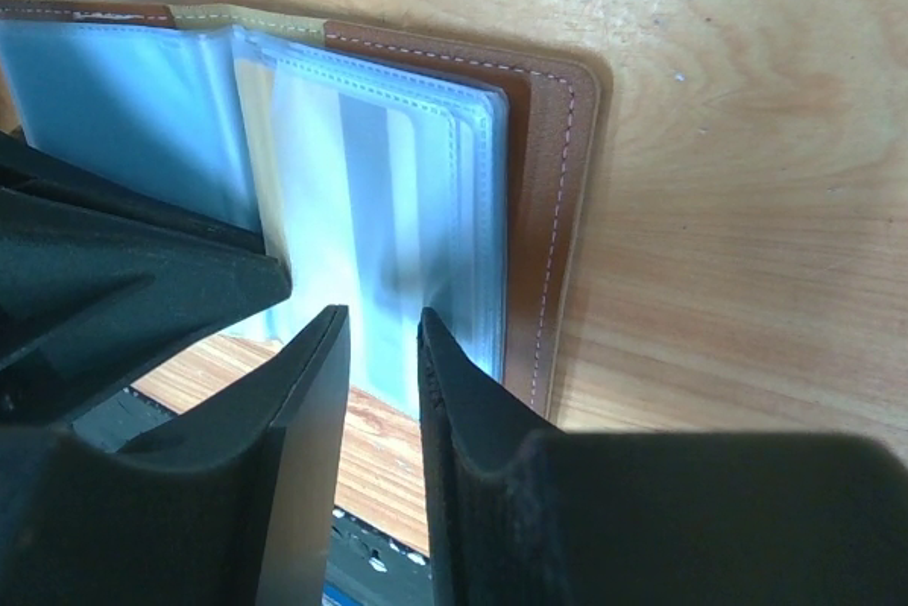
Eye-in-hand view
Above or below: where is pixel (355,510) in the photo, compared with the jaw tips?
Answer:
Below
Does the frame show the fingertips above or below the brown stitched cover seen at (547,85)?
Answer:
Below
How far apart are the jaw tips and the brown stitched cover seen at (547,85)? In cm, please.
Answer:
Around 6.5 cm
